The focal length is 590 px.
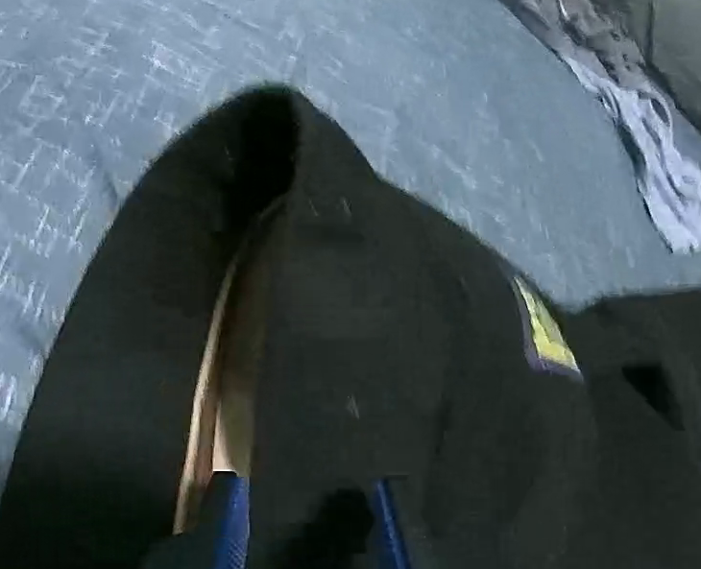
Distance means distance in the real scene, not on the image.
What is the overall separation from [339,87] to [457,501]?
19.1 cm

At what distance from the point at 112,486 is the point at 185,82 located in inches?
5.99

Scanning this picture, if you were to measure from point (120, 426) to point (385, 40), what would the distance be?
262 millimetres

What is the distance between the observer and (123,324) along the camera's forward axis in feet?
0.48

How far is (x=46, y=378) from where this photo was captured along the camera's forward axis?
0.13 metres

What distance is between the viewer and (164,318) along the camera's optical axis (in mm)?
150

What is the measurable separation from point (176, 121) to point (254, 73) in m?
0.05

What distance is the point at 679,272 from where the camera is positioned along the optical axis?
46.3cm

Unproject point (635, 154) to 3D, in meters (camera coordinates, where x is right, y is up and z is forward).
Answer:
(0.268, 0.126, 0.505)

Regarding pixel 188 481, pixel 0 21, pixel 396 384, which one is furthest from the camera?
pixel 0 21

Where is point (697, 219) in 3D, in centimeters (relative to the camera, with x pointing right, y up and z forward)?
(36.1, 7.4, 54.0)

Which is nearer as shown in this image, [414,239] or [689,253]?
[414,239]

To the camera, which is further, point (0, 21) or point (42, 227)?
point (0, 21)

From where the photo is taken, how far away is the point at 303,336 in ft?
0.47

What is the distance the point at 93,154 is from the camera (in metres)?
0.17

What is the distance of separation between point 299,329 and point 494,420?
0.216ft

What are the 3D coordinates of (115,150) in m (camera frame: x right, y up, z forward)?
(-0.075, 0.045, 0.178)

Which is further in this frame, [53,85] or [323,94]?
[323,94]

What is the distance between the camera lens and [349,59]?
0.28m

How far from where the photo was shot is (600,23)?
0.55 meters

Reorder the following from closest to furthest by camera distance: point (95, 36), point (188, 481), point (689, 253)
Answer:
point (188, 481) → point (95, 36) → point (689, 253)

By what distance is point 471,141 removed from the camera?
0.31 metres

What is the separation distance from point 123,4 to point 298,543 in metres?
0.21
